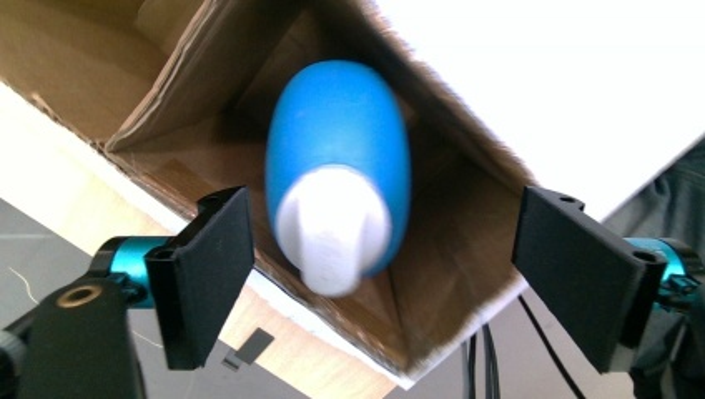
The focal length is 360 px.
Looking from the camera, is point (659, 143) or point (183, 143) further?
point (659, 143)

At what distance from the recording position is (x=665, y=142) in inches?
11.48

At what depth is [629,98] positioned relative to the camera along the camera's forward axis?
28.1 cm

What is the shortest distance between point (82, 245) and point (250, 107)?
21.1 cm

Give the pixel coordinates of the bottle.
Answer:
(336, 132)

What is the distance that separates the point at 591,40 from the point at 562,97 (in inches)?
1.71

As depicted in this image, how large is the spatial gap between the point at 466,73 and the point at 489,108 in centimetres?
3.3

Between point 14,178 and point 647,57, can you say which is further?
point 14,178

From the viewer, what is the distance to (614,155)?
0.965 feet

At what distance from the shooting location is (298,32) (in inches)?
10.45

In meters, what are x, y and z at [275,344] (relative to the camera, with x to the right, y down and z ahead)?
(-0.079, 0.147, 0.363)

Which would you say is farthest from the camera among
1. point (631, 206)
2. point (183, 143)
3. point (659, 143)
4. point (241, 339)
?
point (631, 206)

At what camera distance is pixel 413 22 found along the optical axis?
0.262 meters

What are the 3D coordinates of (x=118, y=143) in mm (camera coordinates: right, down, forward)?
(-80, -19, 123)

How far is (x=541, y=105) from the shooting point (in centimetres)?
28.1

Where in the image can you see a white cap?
[333,225]

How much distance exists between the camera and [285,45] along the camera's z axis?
26.9 cm

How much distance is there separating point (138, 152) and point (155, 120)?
0.014 m

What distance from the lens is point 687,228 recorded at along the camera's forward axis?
39.2cm
